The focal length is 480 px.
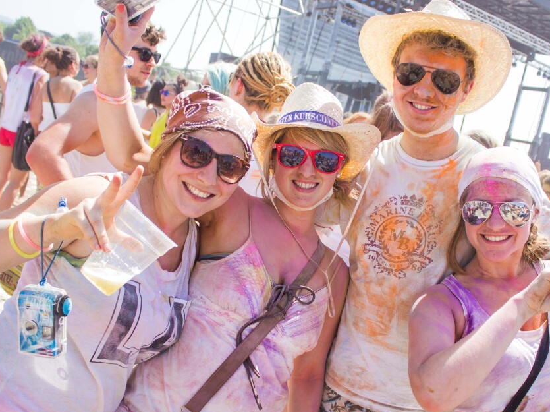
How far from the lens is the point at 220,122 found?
67.5 inches

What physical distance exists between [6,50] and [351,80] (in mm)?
16739

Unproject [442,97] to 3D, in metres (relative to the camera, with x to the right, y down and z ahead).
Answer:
(0.73, -0.47, 2.09)

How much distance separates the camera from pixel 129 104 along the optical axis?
203cm

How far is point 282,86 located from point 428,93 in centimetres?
101

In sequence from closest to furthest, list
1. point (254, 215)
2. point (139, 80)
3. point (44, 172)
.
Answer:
point (254, 215)
point (44, 172)
point (139, 80)

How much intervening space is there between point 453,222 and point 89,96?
202 cm

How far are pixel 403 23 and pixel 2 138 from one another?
16.5 ft

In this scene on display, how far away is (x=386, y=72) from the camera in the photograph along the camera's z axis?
2602 mm

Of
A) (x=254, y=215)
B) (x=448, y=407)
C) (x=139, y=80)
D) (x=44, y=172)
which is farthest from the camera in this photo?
(x=139, y=80)

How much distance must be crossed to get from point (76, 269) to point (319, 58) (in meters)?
25.1

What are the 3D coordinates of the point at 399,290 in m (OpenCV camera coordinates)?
(0.54, 0.37, 2.10)

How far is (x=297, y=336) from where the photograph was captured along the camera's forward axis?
1.91 meters

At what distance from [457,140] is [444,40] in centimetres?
46

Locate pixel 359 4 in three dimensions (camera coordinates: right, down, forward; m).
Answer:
(3.34, -7.89, 18.77)

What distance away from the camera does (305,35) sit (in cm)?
2431

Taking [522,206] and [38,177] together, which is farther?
[38,177]

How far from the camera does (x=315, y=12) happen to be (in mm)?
15797

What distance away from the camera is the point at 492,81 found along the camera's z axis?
2.38m

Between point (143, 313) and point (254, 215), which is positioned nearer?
point (143, 313)

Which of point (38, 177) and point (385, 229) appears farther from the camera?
point (38, 177)

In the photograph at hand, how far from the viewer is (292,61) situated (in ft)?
68.6

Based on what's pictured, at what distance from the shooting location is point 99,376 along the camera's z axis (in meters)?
1.56
